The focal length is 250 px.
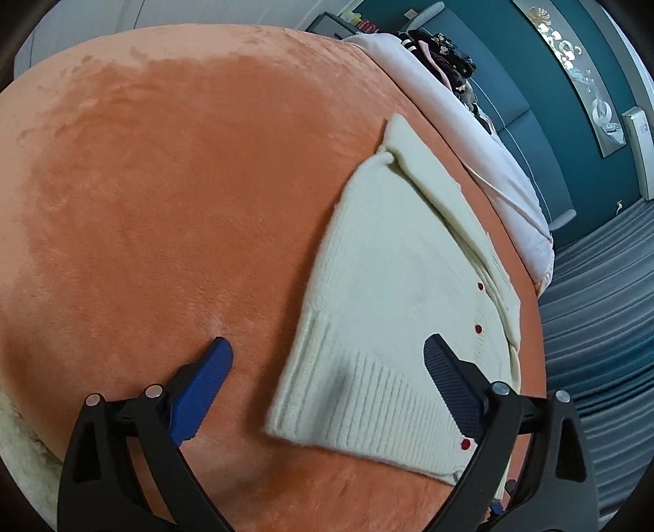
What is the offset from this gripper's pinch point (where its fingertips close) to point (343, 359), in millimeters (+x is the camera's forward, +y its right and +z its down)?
(12, 10, 20)

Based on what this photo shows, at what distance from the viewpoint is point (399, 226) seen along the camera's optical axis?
0.241 meters

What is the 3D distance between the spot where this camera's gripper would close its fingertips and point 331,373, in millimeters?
25

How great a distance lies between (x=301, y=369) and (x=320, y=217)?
4.40 inches

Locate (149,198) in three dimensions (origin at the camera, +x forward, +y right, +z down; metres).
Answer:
(0.108, -0.097, -0.038)

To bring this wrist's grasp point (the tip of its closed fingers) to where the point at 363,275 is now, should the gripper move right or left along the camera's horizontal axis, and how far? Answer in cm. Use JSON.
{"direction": "right", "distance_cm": 2.6}

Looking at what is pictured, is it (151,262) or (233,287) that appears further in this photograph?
(233,287)

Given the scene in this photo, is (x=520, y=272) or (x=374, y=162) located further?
(x=520, y=272)

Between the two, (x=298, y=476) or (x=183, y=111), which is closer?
(x=298, y=476)

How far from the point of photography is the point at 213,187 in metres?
0.138

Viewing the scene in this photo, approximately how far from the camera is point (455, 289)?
278 millimetres

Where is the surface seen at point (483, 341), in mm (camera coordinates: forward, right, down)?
(294, 219, 104)

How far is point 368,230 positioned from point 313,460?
17.1 cm

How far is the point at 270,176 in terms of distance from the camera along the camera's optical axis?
0.560 feet

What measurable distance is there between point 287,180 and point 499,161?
1.036 m

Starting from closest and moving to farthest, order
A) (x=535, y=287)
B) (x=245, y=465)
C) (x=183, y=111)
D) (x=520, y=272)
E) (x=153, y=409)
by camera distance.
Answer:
(x=153, y=409)
(x=245, y=465)
(x=183, y=111)
(x=520, y=272)
(x=535, y=287)

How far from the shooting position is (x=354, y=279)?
0.172 m

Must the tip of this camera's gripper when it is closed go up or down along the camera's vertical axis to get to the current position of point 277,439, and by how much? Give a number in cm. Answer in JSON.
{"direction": "down", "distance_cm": 5.5}

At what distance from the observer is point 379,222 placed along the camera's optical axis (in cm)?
21.8

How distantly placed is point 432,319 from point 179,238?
8.47 inches

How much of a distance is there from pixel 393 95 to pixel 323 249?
2.066ft

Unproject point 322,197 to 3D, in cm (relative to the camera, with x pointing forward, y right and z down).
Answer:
(19.9, -0.4, -5.6)

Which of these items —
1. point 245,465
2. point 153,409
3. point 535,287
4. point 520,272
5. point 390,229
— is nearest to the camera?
point 153,409

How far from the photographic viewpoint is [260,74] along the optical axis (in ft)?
0.695

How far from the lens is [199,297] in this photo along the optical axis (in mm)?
113

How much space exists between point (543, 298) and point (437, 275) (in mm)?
2210

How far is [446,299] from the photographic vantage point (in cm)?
25.3
